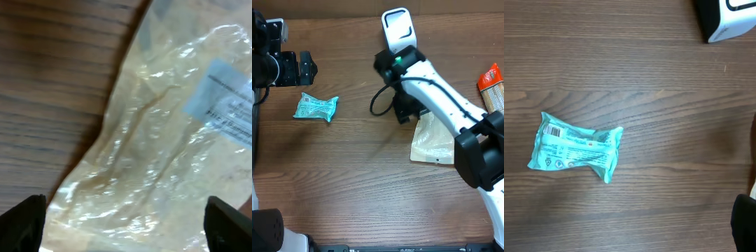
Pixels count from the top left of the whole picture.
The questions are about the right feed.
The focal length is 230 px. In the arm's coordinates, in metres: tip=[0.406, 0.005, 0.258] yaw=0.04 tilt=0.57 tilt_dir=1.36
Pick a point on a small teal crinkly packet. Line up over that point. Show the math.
Small teal crinkly packet: pixel (576, 146)
Where the gripper would land: (581, 165)
Offset right in the image ≈ -0.007 m
Offset up in the image ≈ 0.027 m
Image right, in the arm's axes = (cos(yaw), sin(yaw)) = (cos(0.04), sin(0.04)) = (0.999, 0.040)
Image up, in the arm's axes = (-sin(yaw), cos(yaw)) = (-0.040, 0.999)
Move = offset right * image right + offset up * image up = -0.007 * (0.999, 0.040) + 0.027 * (-0.040, 0.999) = (-0.008, 0.027) m
Goal = tip + move = (0.406, 0.005) + (-0.008, 0.027) = (0.398, 0.032) m
Length of the move = sqrt((-0.008)^2 + 0.027^2) = 0.028 m
Already lined up (within 0.02 m)? 0.028 >= 0.02, so no
